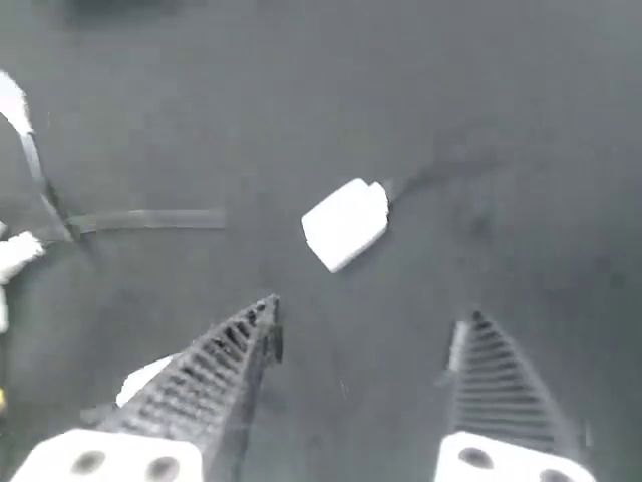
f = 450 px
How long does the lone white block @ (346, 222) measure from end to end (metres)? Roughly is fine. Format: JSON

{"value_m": 0.06}

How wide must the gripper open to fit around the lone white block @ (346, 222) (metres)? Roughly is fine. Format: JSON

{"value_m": 0.04}

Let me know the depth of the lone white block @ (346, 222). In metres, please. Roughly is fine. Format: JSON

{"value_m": 0.29}

